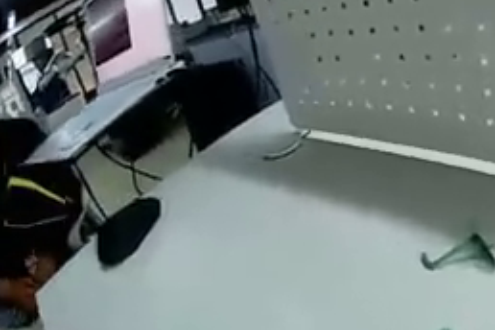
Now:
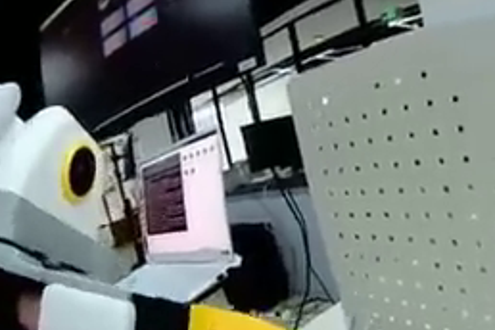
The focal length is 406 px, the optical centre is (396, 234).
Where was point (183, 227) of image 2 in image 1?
[128, 45]
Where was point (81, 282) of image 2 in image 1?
moved
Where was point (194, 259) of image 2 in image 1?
[140, 75]
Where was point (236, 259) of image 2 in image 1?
[179, 63]
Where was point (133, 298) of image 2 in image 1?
moved
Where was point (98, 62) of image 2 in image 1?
out of view
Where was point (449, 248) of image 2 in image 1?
out of view
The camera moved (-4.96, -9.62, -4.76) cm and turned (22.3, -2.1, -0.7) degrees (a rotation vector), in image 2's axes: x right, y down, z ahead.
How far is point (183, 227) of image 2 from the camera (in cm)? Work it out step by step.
In image 1: (128, 45)
Lens distortion: too large to triangulate
Estimated depth ≈ 74.0 cm
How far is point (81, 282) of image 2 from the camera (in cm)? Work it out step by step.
In image 1: it moved, so can't triangulate
Estimated depth ≈ 9.4 cm
